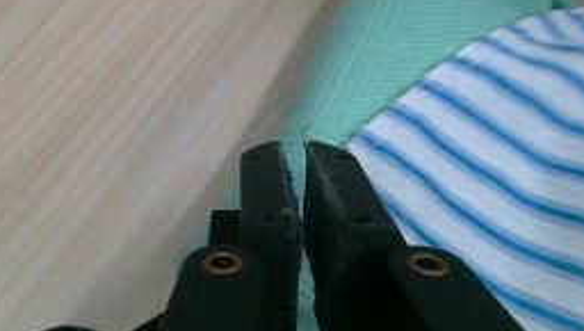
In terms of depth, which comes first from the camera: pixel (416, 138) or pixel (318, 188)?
pixel (318, 188)
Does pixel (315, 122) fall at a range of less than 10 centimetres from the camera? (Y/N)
N
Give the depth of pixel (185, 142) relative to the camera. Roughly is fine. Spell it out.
seventeen centimetres
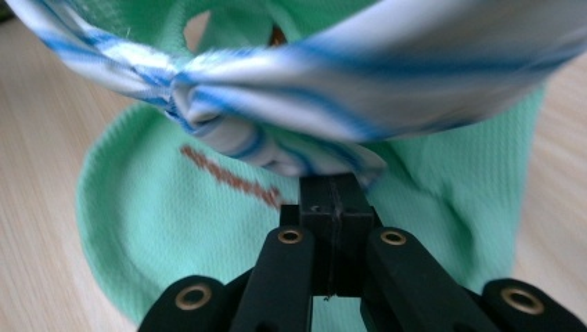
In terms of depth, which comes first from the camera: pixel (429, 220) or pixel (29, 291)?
pixel (429, 220)
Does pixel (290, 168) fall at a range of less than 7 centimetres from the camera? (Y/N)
N
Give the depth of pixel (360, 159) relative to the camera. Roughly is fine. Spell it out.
ten centimetres
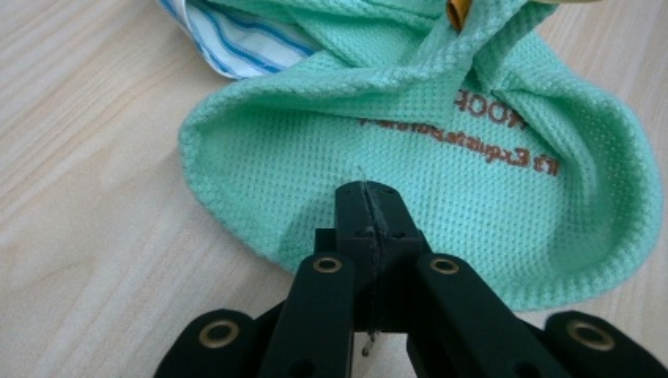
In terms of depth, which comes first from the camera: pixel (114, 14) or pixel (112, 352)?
pixel (112, 352)
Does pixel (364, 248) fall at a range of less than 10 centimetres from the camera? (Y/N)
Y
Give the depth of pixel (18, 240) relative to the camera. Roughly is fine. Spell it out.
eleven centimetres
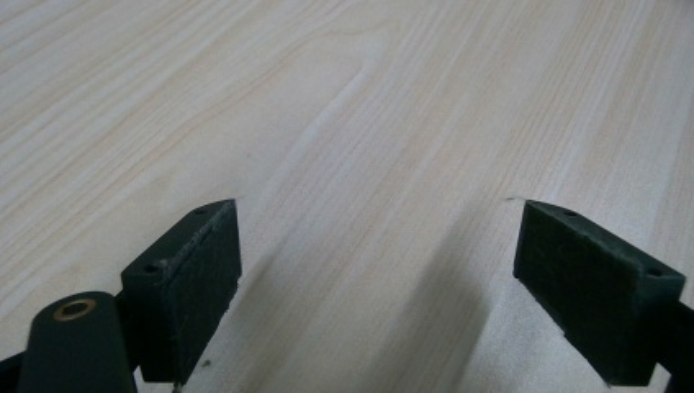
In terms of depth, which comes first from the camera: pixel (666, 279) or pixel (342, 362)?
pixel (666, 279)
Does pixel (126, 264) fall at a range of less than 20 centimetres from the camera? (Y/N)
Y
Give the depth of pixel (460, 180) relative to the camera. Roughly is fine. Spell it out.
thirteen centimetres
